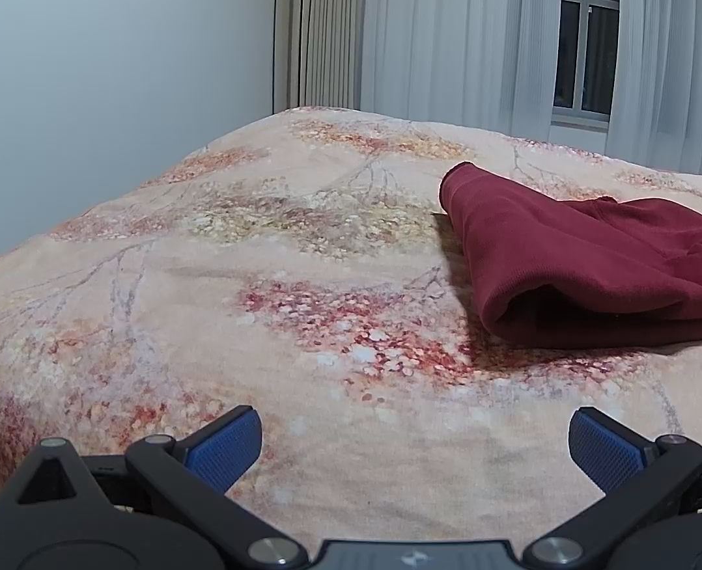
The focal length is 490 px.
How much distance lies between the surface at (557,298) and the floral bedspread located at (215,298), point to point? No need to be exact. Tell me briefly.
Around 206 mm, point to point.
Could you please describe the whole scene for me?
A bed with a pale peach cover, patterned with red, orange and cream blossoms, fills most of the view, and a maroon garment lies on its right side. Behind it are a plain pale wall, curtains and a partly visible dark window. The two jaws of a black gripper with blue pads reach in from the bottom of the picture.
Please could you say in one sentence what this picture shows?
A black gripper with blue pads faces a bed with a floral cover, on which a maroon piece of clothing is lying.
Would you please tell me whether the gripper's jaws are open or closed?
Open
Is the surface at (570,247) nearer the camera than the surface at (283,82), or is it the reverse? Tell me briefly.
The surface at (570,247), I think.
Depth ordering question: the surface at (400,218) in front of the maroon garment located at (592,265) relative to the camera?
No
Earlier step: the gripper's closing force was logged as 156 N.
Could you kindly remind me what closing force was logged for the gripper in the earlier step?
156 N
